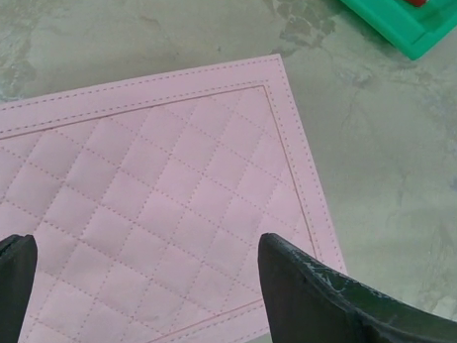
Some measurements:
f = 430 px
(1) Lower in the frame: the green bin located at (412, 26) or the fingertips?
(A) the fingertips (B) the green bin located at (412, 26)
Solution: (A) the fingertips
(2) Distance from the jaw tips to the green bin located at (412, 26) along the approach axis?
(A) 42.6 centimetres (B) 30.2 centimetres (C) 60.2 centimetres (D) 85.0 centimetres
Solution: (B) 30.2 centimetres
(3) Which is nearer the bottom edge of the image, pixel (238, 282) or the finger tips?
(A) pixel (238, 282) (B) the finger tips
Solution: (A) pixel (238, 282)
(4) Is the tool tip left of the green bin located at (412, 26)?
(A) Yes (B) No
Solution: (A) Yes
